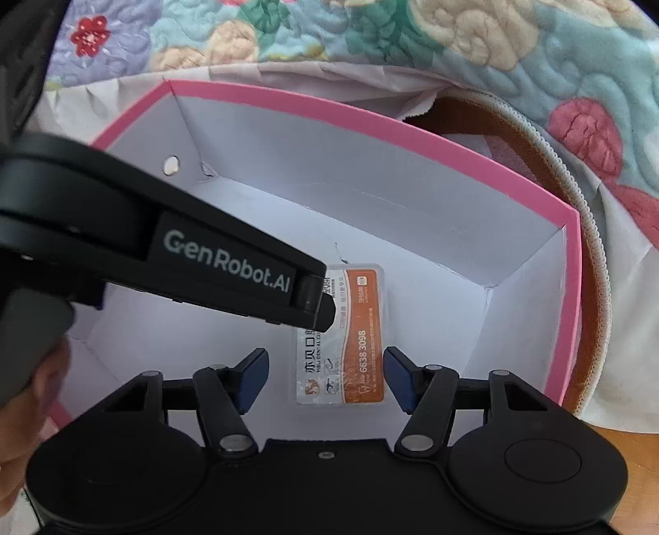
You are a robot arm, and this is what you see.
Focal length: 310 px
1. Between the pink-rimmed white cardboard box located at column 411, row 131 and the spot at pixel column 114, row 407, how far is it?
approx. 0.151 m
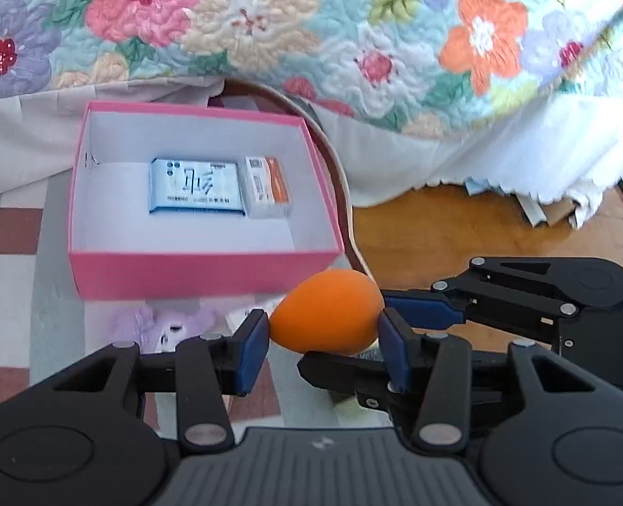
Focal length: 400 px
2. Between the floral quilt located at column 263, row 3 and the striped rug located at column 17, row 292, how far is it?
approx. 0.371 m
